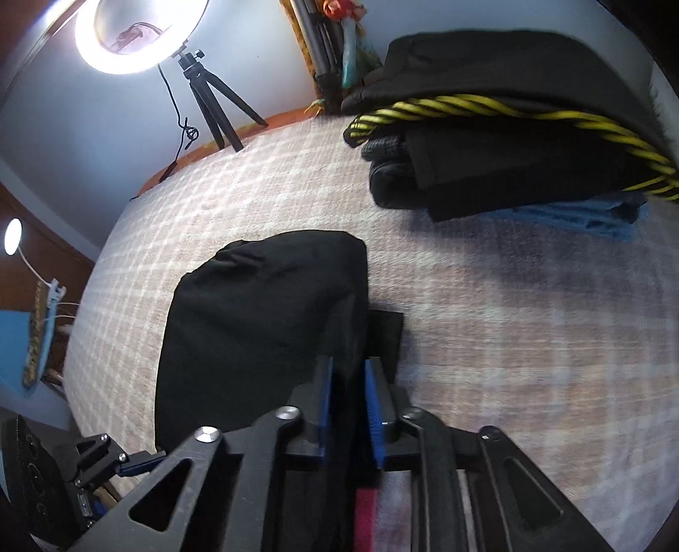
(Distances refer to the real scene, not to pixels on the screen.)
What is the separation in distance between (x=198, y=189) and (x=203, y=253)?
15.9cm

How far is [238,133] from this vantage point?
409mm

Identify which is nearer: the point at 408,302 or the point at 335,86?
the point at 408,302

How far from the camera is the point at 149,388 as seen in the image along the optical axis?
0.681ft

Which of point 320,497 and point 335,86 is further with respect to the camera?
point 335,86

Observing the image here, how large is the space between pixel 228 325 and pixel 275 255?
0.054 m

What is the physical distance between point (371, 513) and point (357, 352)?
103 millimetres

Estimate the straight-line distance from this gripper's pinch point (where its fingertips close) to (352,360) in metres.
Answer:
0.011

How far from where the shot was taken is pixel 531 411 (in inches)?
4.45

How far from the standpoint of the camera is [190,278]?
0.194 m

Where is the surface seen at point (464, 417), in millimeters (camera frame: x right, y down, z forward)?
(71, 71, 127)

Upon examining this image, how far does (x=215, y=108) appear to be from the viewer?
297 millimetres

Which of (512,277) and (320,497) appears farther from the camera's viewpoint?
(512,277)

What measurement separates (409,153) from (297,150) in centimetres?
20.3

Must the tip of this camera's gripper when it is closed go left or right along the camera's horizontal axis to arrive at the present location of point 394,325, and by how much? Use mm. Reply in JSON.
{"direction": "right", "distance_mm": 31}

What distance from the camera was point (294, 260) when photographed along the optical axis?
0.152 m

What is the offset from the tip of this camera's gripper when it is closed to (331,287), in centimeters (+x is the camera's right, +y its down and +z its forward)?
(-0.6, -4.0, 0.9)

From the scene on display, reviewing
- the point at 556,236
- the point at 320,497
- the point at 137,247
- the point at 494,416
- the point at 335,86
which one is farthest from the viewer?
the point at 137,247

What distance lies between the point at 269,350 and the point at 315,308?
3.6 centimetres

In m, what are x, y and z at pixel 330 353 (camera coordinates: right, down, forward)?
(-0.005, 0.030, 0.128)

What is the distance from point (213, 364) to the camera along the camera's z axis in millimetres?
153

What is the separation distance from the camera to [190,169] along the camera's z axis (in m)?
0.409

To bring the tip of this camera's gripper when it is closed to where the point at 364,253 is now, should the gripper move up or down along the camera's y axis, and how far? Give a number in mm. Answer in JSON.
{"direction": "up", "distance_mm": 60}

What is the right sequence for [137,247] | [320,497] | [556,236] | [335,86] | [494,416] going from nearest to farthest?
[320,497] < [494,416] < [556,236] < [335,86] < [137,247]

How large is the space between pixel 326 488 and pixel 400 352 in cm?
9.1

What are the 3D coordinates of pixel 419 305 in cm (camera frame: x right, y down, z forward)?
(5.1, 0.8, 16.5)

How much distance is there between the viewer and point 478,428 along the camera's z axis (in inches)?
4.76
